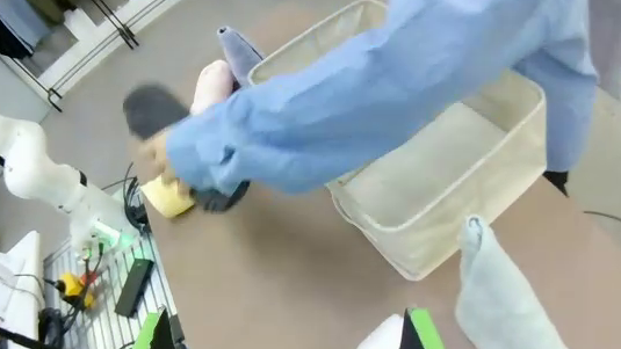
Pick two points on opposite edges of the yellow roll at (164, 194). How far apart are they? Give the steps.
Physical size ≈ 8.6 cm
Opposite edges: (152, 181), (182, 213)
Apparent size = sqrt((182 - 152)^2 + (213 - 181)^2) = 44 px
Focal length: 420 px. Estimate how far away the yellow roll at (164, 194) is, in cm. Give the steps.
Depth = focal length * physical size / apparent size = 420 * 8.6 / 44 = 82.1 cm
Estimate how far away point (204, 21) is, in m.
3.464
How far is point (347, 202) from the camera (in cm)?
52.5
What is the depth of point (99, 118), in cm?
338.6
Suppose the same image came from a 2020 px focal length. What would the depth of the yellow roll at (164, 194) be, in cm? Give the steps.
Depth = focal length * physical size / apparent size = 2020 * 8.6 / 44 = 394.8 cm
